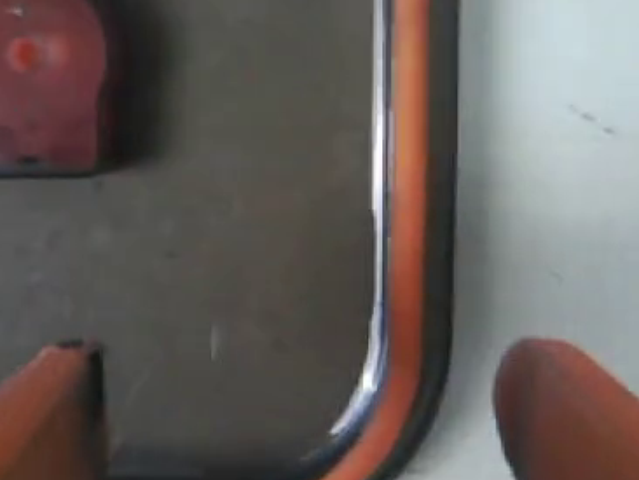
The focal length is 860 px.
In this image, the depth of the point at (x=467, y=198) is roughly 16.0 centimetres.
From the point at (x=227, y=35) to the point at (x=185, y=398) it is 7.1 centimetres.
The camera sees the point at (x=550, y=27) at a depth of 15.3 centimetres.
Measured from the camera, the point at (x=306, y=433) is 17.2 centimetres away.
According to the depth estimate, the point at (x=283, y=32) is 15.7 centimetres from the camera.
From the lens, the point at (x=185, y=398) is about 17.3 centimetres away.
